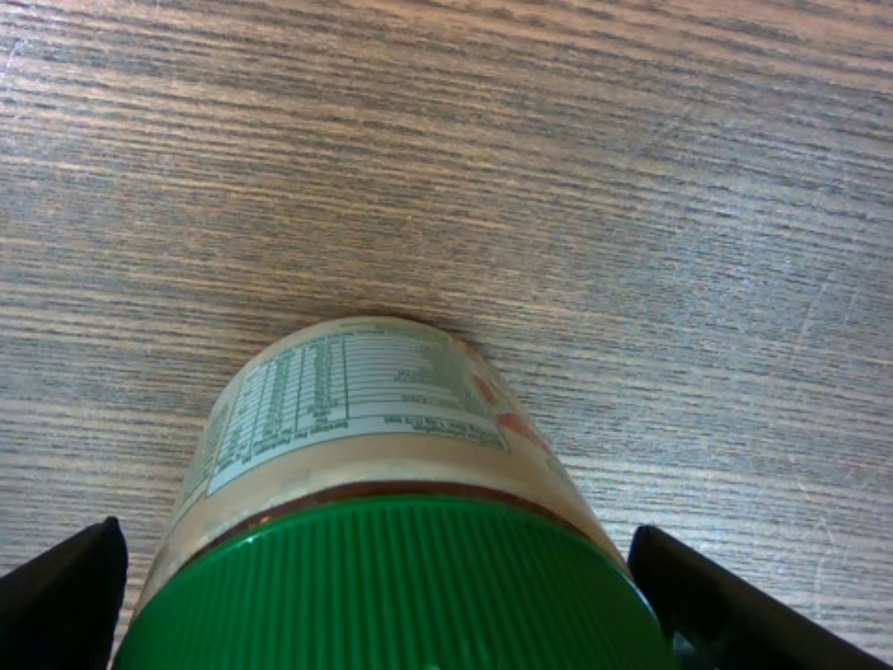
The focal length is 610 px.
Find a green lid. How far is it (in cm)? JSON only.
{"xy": [421, 583], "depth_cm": 5.7}
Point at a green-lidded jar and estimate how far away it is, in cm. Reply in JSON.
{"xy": [387, 540], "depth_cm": 6.0}
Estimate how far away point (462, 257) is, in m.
0.118
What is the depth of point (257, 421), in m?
0.087
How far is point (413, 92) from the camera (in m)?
0.107
